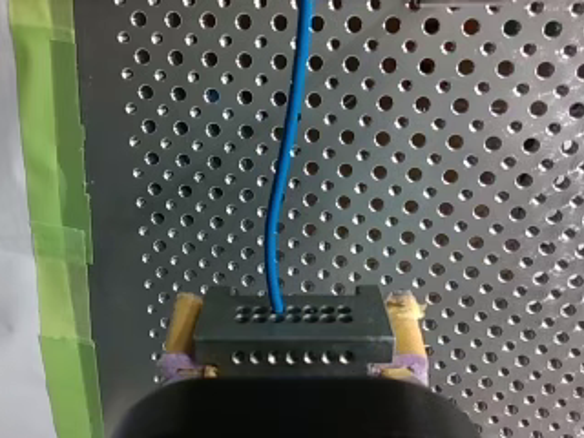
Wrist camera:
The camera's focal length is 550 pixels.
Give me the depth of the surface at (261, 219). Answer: 344 mm
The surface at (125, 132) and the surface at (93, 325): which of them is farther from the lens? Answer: The surface at (93, 325)
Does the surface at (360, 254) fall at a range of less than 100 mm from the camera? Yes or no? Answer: No
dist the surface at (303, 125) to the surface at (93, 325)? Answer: 215 mm
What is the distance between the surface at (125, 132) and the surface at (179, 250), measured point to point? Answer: 85 mm
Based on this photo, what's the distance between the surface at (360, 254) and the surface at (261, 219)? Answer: 66 mm
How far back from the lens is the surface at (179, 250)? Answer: 362 mm
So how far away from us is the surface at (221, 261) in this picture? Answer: 360 mm
